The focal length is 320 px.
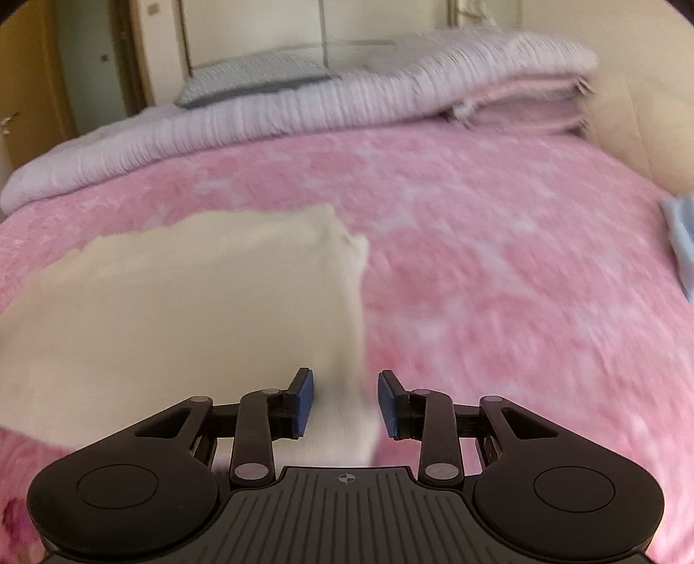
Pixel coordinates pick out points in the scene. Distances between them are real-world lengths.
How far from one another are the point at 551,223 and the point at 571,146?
488mm

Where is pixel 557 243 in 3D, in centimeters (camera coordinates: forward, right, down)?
(31.2, 24.1, -6.6)

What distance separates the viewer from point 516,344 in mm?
214

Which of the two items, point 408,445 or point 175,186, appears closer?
point 408,445

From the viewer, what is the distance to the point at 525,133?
647 mm

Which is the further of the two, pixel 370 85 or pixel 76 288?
pixel 370 85

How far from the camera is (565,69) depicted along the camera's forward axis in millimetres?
526

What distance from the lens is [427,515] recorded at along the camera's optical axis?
0.046 metres

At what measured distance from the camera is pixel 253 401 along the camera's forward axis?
90mm

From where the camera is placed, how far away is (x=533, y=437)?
2.73 inches

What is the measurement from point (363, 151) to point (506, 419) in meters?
0.558

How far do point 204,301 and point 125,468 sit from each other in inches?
7.49

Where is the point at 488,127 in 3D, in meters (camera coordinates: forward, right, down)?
(0.665, 0.349, -0.428)

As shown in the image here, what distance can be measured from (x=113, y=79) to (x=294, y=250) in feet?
11.900

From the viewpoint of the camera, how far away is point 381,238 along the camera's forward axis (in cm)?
33.5

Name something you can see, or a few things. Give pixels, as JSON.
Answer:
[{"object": "pale blue cloth", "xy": [683, 243]}]

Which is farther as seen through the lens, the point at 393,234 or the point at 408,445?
the point at 393,234

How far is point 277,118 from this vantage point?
24.52 inches
